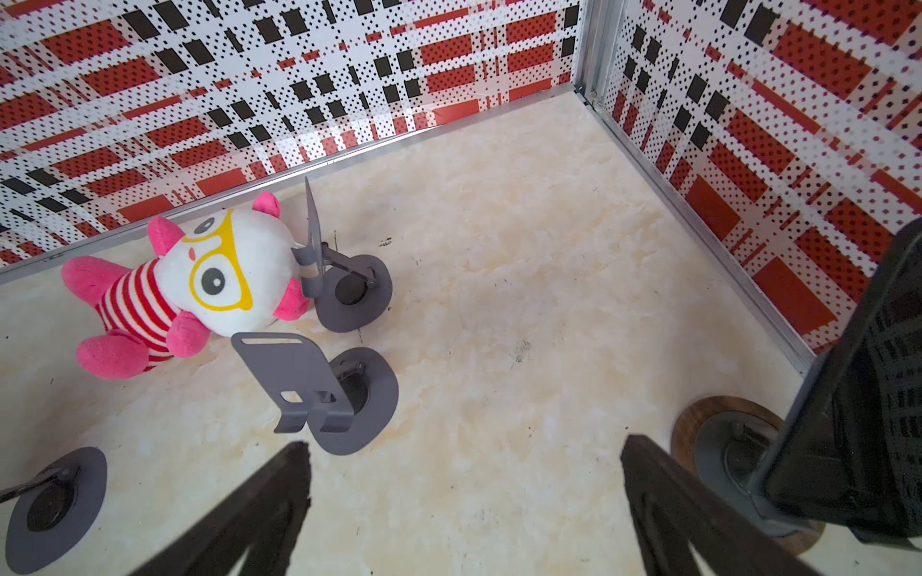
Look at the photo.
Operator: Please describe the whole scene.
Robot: A pale, marbled surface is bordered at the back and right by perforated white panels with a red and black pattern. A pink and white plush toy lies near the back left beside grey stands with round bases, and another stand is partly visible at the lower left. A large dark object stands at the right edge, and two blurry dark gripper fingers reach in from the bottom.
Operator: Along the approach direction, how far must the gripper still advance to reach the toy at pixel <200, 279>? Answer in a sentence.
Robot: For the fingertips to be even with the toy at pixel <200, 279>, the arm must advance 191mm.
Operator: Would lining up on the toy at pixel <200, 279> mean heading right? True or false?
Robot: false
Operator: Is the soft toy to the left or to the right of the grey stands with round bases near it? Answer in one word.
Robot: Left
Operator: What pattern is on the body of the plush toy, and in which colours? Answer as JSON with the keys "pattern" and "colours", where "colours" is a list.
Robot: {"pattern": "stripes", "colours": ["red", "white"]}
